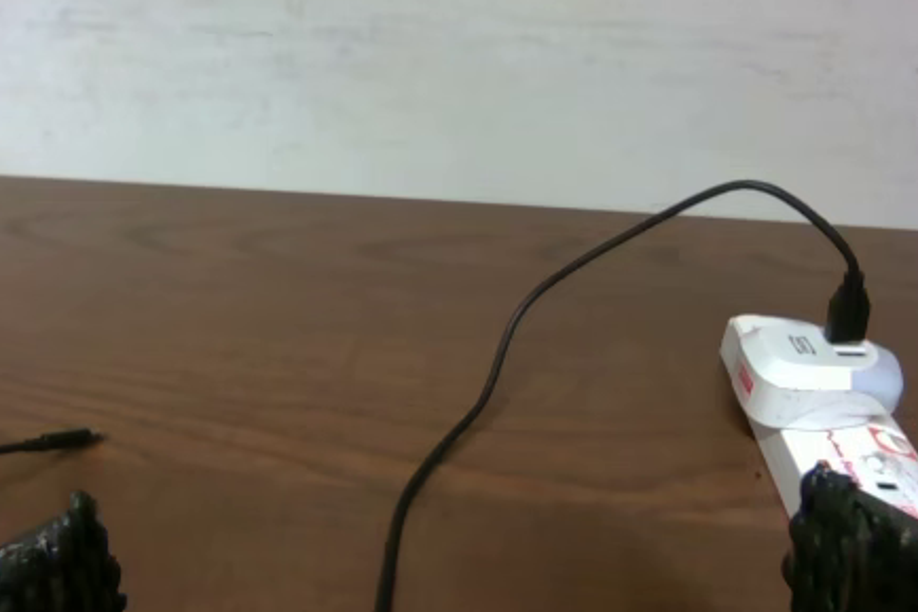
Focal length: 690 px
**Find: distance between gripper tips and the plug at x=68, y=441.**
Around 12 in to the plug at x=68, y=441.

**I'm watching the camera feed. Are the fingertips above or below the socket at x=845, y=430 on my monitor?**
In the picture, the fingertips are below the socket at x=845, y=430.

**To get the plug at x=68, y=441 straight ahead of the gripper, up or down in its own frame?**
In the gripper's frame, pointing straight at the plug at x=68, y=441 requires the gripper to move down.

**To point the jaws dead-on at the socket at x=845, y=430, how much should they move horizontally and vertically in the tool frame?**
It's 7 in to the right and 4 in down.

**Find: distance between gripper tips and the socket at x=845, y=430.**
Around 12 in to the socket at x=845, y=430.

